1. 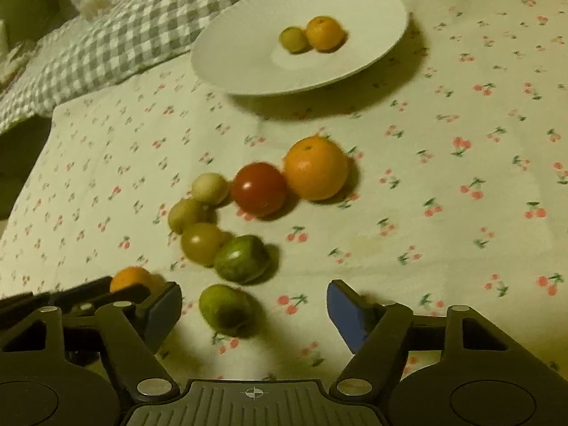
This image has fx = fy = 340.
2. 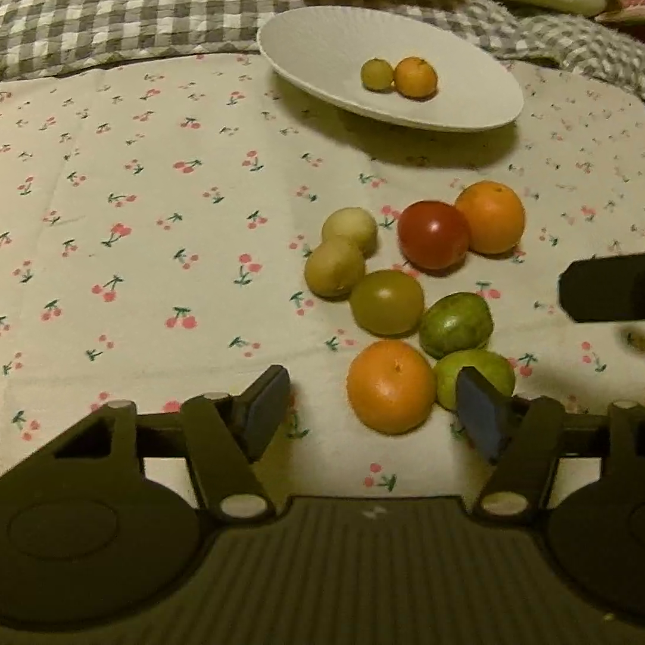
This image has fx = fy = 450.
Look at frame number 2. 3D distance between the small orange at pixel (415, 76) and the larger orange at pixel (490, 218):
16 cm.
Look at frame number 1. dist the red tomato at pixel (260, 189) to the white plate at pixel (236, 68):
15 cm.
